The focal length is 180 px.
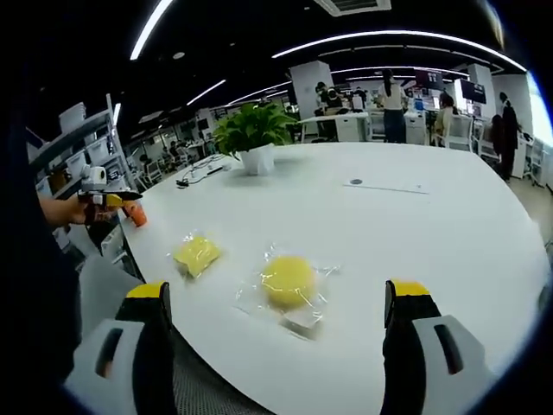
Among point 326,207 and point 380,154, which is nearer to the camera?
point 326,207

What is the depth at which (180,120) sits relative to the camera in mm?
5156

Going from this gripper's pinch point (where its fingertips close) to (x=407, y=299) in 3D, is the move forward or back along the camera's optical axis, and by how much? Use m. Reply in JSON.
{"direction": "back", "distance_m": 0.061}

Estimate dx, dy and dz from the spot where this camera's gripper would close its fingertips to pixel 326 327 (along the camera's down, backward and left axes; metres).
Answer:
(0.111, -0.072, -0.055)

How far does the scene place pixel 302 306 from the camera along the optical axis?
236 millimetres

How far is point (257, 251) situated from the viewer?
0.379 meters

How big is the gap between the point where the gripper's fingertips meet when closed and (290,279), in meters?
0.130

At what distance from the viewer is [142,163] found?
430.1cm

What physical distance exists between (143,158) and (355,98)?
6.275 metres

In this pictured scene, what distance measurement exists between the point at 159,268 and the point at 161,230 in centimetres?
24.1

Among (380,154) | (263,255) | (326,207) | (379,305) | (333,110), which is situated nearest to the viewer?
(379,305)

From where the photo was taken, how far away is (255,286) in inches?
11.61

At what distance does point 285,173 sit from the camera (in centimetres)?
77.0

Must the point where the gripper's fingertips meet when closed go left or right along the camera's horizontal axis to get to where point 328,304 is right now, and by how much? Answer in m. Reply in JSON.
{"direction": "right", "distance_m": 0.064}

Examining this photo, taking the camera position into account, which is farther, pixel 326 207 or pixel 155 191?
pixel 155 191

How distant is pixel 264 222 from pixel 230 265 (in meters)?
0.156

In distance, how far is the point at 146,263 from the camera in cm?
41.1

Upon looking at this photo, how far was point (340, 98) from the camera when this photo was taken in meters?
3.264

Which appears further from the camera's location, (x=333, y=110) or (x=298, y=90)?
(x=298, y=90)

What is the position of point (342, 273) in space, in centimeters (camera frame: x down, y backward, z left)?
(11.5, -27.5, -10.8)

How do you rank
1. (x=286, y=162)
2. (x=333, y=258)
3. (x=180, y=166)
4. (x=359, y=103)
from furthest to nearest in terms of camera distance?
(x=180, y=166), (x=359, y=103), (x=286, y=162), (x=333, y=258)

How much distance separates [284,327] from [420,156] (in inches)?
34.30

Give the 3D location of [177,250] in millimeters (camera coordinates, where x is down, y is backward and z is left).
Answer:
(128, -444, 280)

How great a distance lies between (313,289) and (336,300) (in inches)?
1.64

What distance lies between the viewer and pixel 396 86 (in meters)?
1.679

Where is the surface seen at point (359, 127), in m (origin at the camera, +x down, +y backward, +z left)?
(-1.274, -2.608, -1.360)

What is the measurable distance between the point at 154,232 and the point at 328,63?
6047 mm
